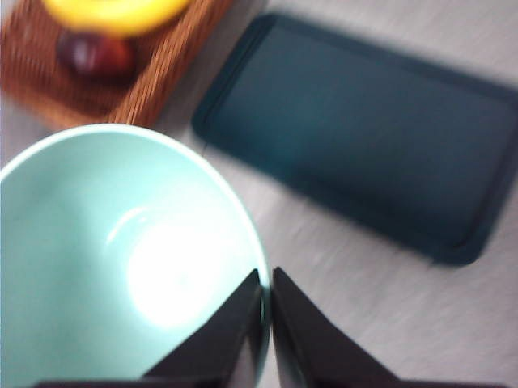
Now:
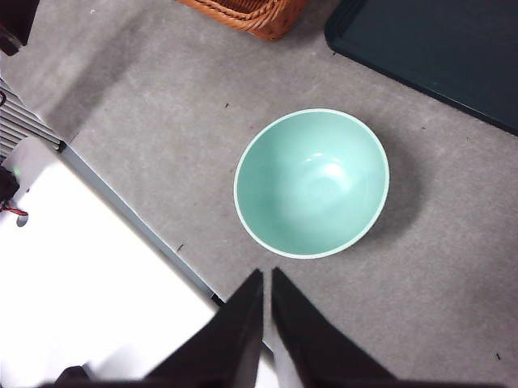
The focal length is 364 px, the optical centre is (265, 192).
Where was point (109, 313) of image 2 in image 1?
out of view
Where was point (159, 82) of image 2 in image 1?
hidden
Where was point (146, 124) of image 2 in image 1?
out of view
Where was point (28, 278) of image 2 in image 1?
out of view
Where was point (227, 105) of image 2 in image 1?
hidden
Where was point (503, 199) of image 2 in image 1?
[378, 309]
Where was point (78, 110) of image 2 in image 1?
out of view
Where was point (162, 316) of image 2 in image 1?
out of view
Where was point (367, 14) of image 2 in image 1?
[236, 101]
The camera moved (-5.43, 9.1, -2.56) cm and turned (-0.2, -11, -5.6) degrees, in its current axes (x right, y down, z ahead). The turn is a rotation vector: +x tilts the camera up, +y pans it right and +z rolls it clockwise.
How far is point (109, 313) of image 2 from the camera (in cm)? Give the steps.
In image 1: out of view, so can't triangulate
Estimated depth ≈ 36.7 cm
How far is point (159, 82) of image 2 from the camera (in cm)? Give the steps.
In image 1: hidden, so can't triangulate
Estimated depth ≈ 43.9 cm
